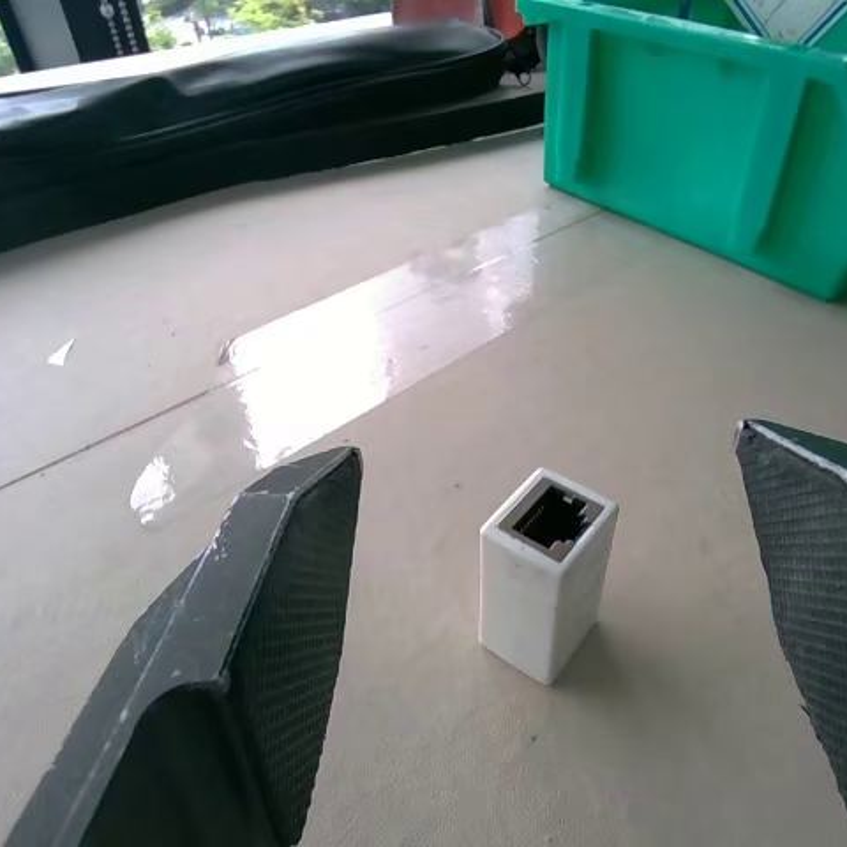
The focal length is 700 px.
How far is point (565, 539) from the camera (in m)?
0.132
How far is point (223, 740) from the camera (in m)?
0.060
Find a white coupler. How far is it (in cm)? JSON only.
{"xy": [547, 576], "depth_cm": 12.0}
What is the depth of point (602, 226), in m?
0.315
